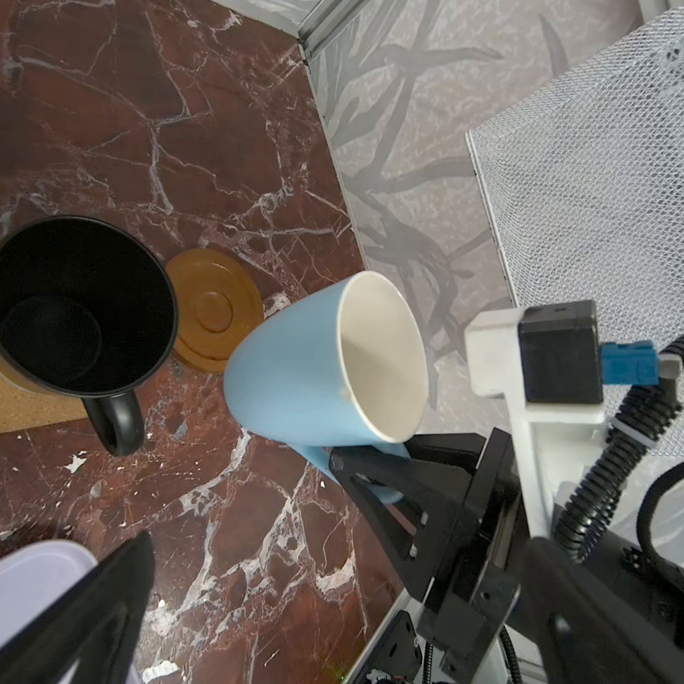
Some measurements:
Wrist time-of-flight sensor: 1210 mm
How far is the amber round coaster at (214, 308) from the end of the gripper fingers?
0.303 m, roughly.

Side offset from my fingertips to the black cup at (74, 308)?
0.185 m left to line up with the black cup at (74, 308).

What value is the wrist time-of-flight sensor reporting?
The wrist time-of-flight sensor is reporting 1210 mm.

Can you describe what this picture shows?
A black robot gripper holds a light blue cup by its handle above a reddish-brown marbled surface, with a black mug and a round amber-brown disc nearby.

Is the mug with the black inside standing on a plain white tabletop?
No, the surface is a dark reddish-brown marble pattern with pale veins.

